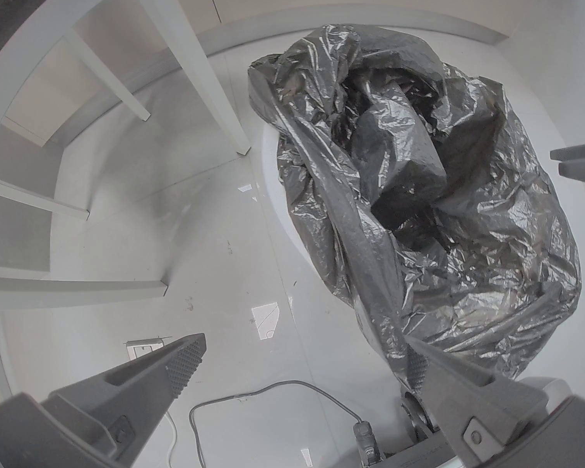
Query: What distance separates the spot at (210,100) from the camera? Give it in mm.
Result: 256
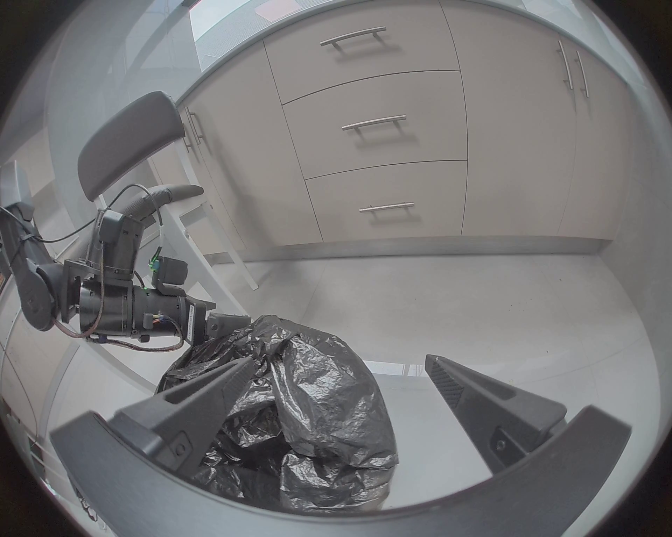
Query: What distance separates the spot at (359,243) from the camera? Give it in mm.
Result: 676
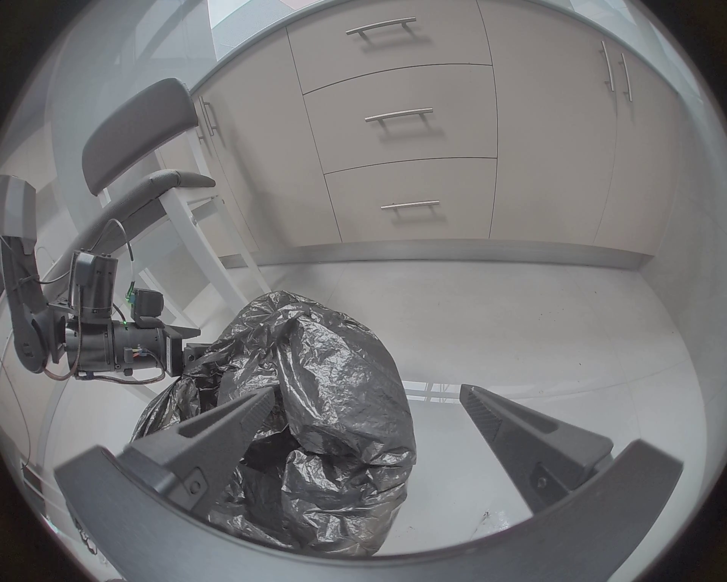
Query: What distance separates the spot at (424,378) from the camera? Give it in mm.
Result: 366
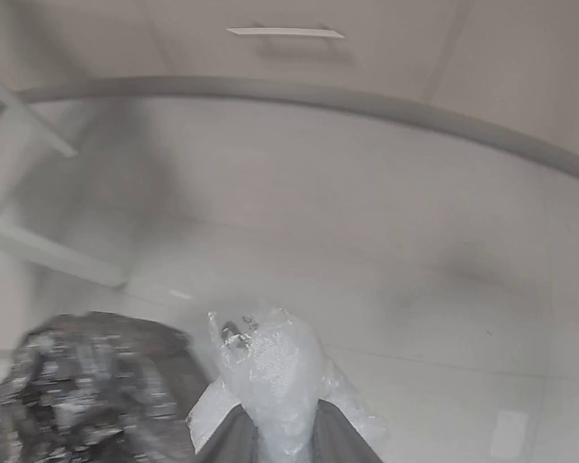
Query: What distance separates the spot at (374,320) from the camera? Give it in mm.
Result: 443
